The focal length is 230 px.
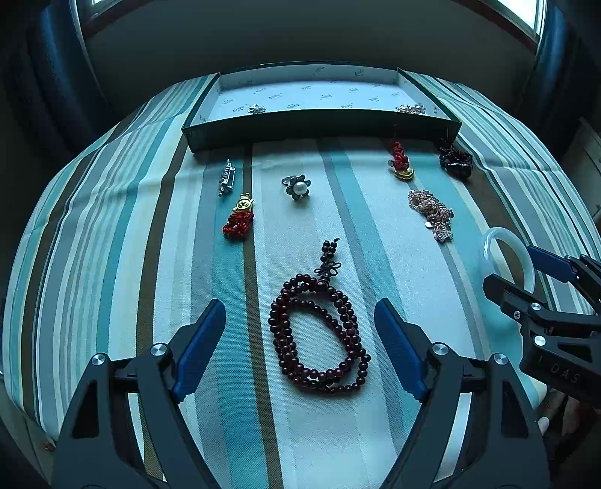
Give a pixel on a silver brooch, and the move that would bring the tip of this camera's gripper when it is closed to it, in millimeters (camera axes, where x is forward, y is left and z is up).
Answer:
(226, 176), offset (61, 66, 95)

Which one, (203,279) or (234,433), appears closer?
(234,433)

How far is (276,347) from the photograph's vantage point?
4.96 inches

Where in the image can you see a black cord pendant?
(455, 161)

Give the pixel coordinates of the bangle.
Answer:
(518, 245)

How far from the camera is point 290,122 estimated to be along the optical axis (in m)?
0.212

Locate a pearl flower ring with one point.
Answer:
(296,186)

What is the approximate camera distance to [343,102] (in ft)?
0.917

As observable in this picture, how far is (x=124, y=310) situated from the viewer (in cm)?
13.9

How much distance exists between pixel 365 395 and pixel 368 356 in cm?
2.5

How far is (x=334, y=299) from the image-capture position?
14.1 centimetres

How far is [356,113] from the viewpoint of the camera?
0.206m

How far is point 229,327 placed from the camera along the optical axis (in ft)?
0.447

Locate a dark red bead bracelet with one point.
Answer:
(319,334)

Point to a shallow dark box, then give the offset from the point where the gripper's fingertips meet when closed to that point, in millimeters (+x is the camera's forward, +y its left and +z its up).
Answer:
(319,125), offset (89, -20, 159)

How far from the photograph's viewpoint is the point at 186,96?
0.379m

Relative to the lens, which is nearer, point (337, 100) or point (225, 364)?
point (225, 364)

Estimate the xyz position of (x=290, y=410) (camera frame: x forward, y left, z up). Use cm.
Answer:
(10.9, 0.6, -9.5)

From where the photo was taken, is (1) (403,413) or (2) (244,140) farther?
(2) (244,140)

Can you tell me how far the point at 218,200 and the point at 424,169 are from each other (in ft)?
0.667

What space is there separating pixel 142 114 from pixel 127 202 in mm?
351

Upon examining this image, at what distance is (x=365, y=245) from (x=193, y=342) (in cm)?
12.9

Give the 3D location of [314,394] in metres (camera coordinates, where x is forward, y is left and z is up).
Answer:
(0.114, -0.008, -0.086)
